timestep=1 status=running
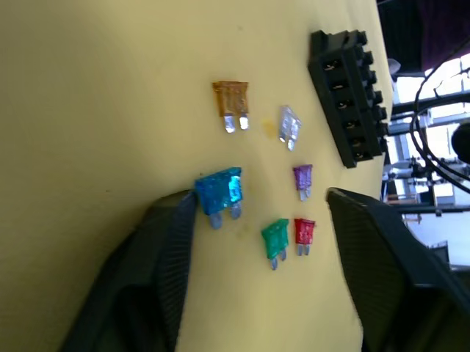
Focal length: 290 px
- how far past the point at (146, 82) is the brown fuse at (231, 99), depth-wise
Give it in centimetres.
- 2.9 centimetres
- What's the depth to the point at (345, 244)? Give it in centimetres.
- 8.6 centimetres
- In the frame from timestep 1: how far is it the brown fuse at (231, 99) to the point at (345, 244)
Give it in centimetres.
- 6.5 centimetres
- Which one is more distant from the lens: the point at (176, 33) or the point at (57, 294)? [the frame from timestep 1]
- the point at (176, 33)
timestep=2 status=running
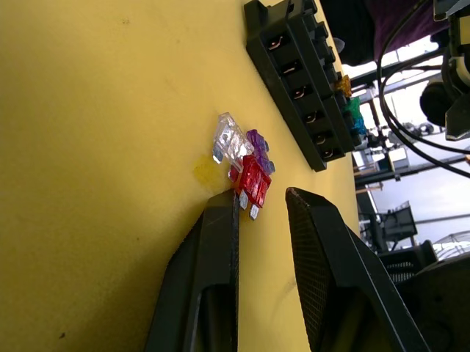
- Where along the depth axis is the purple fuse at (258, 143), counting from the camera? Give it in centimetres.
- 12.0 centimetres
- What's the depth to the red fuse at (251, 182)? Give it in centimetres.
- 10.4 centimetres
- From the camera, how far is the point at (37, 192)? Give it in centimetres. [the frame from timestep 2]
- 4.8 centimetres
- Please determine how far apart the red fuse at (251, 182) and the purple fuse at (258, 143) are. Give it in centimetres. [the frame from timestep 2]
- 2.2 centimetres
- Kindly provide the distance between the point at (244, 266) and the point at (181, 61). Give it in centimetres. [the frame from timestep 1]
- 7.8 centimetres
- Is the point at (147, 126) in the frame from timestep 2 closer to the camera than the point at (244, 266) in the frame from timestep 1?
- yes
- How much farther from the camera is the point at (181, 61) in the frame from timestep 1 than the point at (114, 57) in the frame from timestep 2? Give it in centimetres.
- 2.5 centimetres
